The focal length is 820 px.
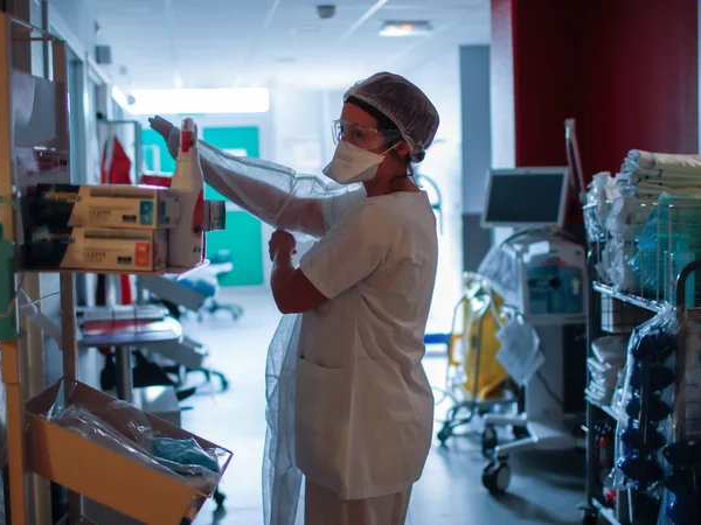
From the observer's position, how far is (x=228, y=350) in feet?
22.9

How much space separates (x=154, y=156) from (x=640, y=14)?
5.91 m

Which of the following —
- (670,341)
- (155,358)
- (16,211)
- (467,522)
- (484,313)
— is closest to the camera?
(16,211)

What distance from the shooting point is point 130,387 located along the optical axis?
3497mm

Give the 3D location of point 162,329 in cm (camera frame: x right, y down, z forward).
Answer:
(-80, 29, 345)

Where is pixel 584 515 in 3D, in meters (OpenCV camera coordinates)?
(0.92, 1.00, 3.26)

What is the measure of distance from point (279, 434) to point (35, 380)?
1.06m

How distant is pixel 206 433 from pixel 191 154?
324 centimetres

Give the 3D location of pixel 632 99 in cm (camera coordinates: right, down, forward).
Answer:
(136, -79, 400)

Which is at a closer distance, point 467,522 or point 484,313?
point 467,522

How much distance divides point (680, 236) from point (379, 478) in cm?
118

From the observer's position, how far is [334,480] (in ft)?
6.16

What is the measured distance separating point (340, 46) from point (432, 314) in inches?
103

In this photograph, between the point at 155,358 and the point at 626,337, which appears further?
the point at 155,358

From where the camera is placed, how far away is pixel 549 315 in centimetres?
377

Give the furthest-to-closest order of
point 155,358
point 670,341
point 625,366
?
point 155,358
point 625,366
point 670,341

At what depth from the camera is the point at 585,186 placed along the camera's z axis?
4407mm

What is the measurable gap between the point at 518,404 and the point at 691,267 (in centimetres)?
254

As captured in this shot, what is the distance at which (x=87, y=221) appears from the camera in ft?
4.80

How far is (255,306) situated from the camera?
31.0 ft

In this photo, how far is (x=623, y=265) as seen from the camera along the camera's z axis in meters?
2.69

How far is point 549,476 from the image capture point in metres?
3.90

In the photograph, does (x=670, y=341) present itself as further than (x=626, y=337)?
No
